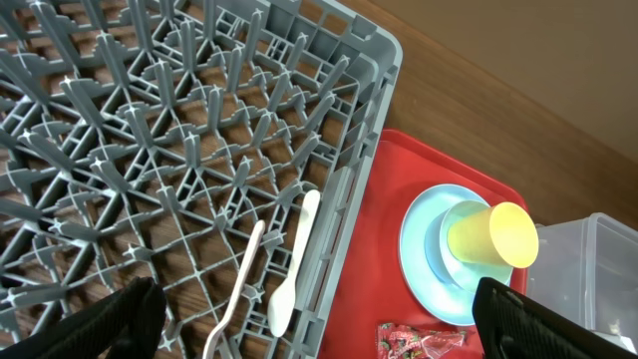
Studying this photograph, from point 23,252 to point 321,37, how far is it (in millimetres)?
388

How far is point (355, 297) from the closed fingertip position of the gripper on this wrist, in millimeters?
312

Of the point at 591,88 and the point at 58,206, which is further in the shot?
the point at 591,88

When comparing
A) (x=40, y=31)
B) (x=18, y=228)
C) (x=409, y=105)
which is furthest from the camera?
(x=409, y=105)

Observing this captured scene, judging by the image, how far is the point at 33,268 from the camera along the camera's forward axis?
0.285m

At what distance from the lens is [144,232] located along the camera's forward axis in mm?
329

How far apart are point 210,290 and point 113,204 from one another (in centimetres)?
12.9

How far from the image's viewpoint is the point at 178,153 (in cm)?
35.6

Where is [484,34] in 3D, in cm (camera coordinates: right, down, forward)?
(26.2, -23.1, 50.9)

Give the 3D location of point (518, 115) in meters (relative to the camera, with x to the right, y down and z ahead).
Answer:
(0.352, -0.115, 0.568)

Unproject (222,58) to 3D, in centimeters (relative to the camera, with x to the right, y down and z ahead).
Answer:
(-11.5, -14.5, 38.3)

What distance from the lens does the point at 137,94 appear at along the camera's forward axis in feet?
1.158

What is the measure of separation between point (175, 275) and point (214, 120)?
167 millimetres

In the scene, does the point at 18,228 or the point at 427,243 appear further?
the point at 427,243

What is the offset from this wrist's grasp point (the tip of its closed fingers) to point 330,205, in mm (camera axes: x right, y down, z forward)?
(12, -6, 256)

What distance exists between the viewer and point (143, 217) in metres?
0.321

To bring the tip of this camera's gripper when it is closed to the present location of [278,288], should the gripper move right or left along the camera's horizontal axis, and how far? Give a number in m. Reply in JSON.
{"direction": "left", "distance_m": 0.042}

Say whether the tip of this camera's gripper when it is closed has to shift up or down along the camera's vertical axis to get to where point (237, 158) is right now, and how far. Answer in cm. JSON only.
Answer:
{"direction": "up", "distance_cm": 6.0}

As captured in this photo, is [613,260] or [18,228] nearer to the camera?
[18,228]

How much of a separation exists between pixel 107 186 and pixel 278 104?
8.15 inches

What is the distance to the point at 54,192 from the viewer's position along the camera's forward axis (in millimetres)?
302

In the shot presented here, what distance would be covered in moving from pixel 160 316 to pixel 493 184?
50.5 cm

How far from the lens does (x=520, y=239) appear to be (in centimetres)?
37.5

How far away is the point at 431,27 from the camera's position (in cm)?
53.0

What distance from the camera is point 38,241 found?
28.5 centimetres

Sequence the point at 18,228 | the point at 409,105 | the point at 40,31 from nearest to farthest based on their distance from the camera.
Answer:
the point at 18,228, the point at 40,31, the point at 409,105

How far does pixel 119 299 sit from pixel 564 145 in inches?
28.31
